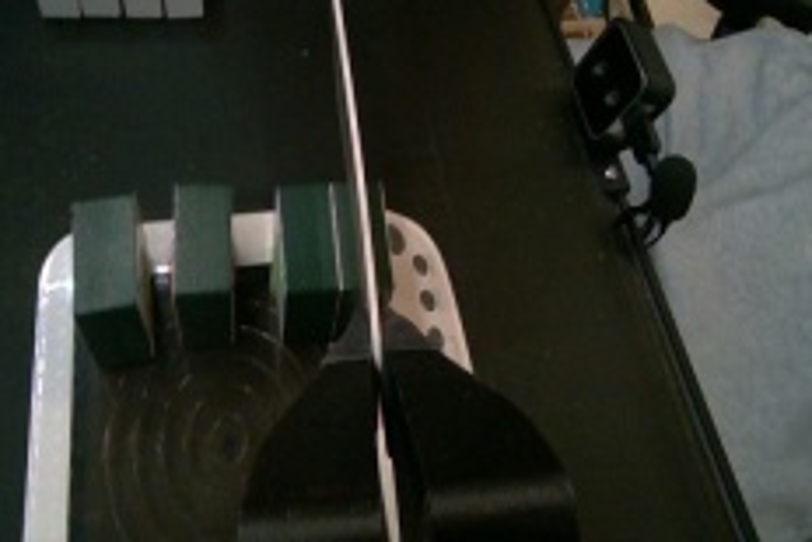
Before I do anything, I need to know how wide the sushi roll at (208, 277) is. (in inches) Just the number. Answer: 0.8
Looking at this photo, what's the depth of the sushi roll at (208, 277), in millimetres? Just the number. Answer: 197
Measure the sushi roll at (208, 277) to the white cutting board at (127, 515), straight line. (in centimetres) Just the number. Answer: 7.1
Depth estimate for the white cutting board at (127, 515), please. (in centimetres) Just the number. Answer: 19.7
